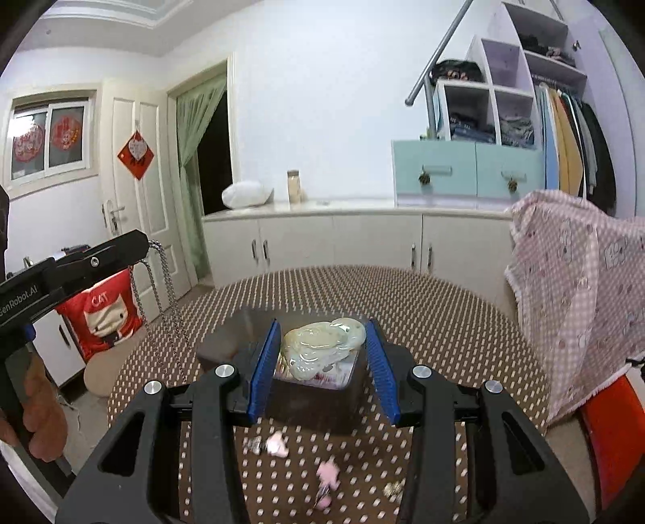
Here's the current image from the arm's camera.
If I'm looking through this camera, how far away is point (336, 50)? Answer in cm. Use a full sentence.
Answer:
The camera sees point (336, 50) at a depth of 112 centimeters.
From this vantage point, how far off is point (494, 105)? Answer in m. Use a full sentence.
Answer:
From where the picture was taken, point (494, 105) is about 0.72 meters away.
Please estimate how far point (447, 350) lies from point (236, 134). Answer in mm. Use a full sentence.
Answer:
The vector from point (447, 350) to point (236, 134) has a length of 1810 millimeters.
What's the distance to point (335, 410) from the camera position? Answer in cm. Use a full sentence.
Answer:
Point (335, 410) appears at a camera distance of 16 centimeters.
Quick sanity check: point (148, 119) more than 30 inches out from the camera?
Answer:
yes
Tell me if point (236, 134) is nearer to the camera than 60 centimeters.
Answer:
no
